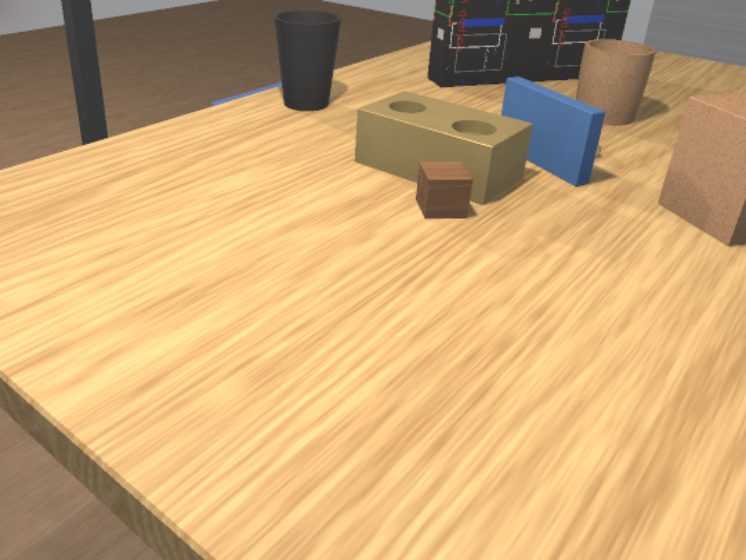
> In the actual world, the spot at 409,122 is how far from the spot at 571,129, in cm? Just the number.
13
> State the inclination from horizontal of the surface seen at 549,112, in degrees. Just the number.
90
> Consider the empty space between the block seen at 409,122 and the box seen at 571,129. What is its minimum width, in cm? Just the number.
3
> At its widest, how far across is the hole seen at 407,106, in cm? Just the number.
3
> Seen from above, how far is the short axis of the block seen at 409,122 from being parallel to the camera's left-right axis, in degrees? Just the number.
56
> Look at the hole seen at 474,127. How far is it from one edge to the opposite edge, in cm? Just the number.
4
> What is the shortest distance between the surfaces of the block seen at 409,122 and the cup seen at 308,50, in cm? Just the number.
11
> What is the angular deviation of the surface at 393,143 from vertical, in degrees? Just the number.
0
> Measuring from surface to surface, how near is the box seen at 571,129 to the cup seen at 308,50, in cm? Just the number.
18
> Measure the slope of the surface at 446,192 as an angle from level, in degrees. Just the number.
90
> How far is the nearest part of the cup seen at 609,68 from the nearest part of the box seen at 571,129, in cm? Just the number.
12
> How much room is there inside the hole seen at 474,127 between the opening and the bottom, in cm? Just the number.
1
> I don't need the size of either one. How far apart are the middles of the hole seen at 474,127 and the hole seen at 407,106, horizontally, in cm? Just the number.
7
